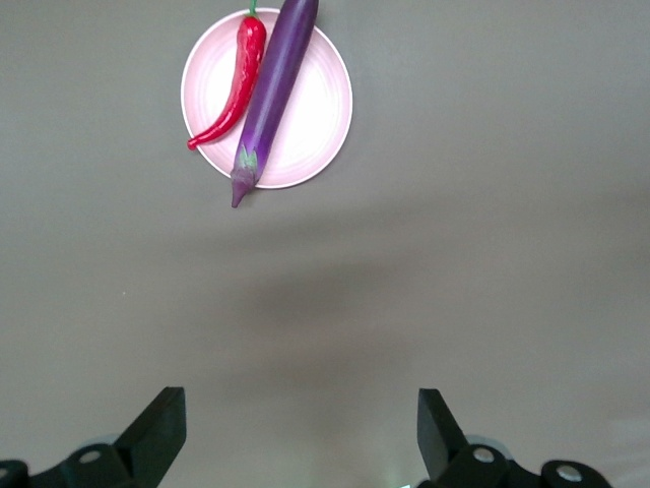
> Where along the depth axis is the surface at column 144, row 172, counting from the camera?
19.1 inches.
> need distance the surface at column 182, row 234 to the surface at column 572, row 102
20.7 inches.
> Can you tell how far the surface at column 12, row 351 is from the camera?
21.1 inches.
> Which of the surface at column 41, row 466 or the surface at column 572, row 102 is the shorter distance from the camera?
The surface at column 572, row 102.
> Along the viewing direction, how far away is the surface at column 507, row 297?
22.1 inches.
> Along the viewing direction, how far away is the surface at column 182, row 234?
20.0 inches.
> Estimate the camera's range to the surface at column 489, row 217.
20.8 inches.
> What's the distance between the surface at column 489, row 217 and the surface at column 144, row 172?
17.7 inches.
